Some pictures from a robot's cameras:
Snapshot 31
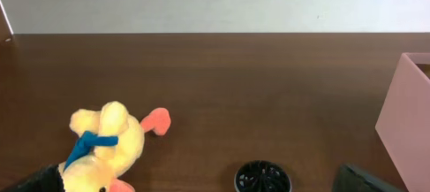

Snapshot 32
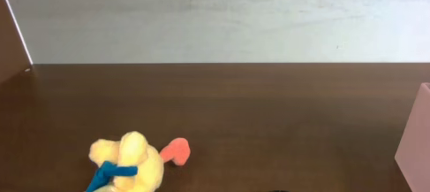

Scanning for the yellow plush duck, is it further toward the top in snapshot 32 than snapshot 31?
No
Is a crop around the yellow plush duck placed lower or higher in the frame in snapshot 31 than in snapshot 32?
Higher
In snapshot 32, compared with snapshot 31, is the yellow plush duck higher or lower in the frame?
Lower
